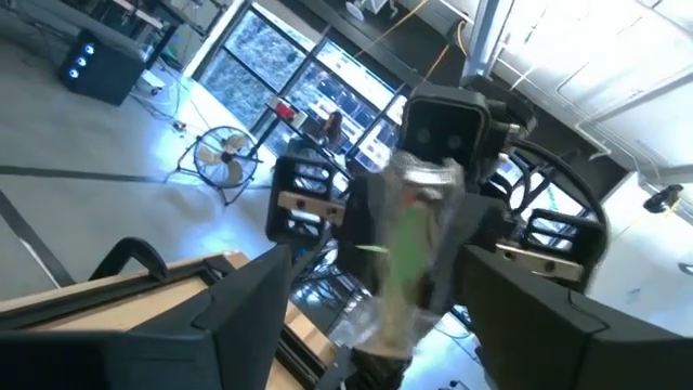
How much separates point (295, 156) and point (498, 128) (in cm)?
12.3

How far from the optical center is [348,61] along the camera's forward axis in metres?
4.557

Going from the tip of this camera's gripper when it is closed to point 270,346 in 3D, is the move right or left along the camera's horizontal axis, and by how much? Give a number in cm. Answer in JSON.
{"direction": "left", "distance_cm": 2.9}

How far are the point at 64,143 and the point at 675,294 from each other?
18.182 feet

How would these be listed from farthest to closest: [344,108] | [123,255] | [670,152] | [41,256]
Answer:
[344,108] > [670,152] > [41,256] > [123,255]

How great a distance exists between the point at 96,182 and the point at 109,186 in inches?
3.08

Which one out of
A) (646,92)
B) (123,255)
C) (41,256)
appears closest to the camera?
(123,255)

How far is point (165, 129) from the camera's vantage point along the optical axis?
11.817ft

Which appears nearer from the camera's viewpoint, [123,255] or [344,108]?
[123,255]

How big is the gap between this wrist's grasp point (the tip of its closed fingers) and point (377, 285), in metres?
0.023

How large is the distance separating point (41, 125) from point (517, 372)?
298.4 cm

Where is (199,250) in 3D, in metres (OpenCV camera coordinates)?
(-0.992, 0.348, 2.328)

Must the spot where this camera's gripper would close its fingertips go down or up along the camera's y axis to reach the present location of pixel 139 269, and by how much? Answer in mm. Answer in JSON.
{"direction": "down", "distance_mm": 98}

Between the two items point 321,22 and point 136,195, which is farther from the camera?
point 321,22

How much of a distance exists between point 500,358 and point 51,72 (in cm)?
393.6

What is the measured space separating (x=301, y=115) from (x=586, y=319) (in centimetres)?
446.9

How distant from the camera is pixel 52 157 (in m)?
2.038

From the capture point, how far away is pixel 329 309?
258.9 cm

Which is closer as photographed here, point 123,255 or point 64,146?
point 123,255

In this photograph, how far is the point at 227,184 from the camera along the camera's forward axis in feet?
10.542

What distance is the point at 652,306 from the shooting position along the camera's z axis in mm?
3636

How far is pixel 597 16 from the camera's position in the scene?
9.074 feet

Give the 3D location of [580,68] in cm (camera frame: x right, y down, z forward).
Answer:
(224.3, -125.2, 335.1)

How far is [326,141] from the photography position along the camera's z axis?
4334mm

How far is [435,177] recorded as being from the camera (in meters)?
0.106

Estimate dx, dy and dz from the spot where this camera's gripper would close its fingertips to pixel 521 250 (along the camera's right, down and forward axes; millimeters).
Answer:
(84, 9, 80)

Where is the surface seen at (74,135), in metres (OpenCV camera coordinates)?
(-1.888, -0.430, 2.385)
